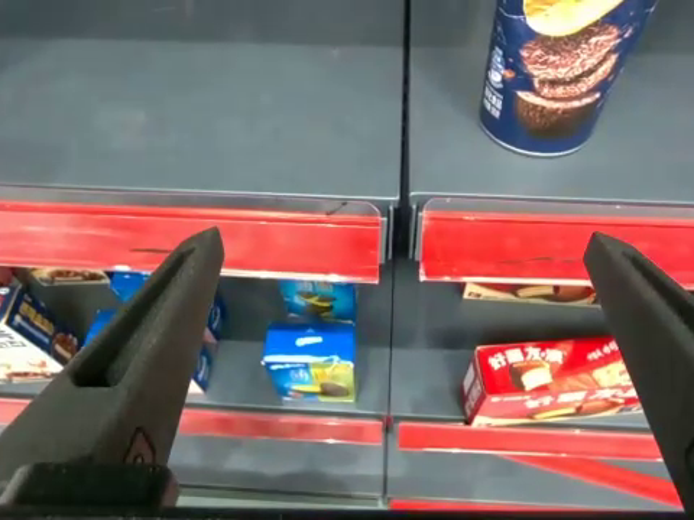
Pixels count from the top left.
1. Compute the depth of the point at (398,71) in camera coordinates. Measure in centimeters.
approx. 28.2cm
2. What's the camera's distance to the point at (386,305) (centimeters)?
approx. 57.9cm
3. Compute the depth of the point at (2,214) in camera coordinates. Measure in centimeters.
approx. 23.6cm
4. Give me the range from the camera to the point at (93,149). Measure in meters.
approx. 0.263m
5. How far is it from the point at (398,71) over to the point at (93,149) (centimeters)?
approx. 17.7cm
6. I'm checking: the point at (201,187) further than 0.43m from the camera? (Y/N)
N
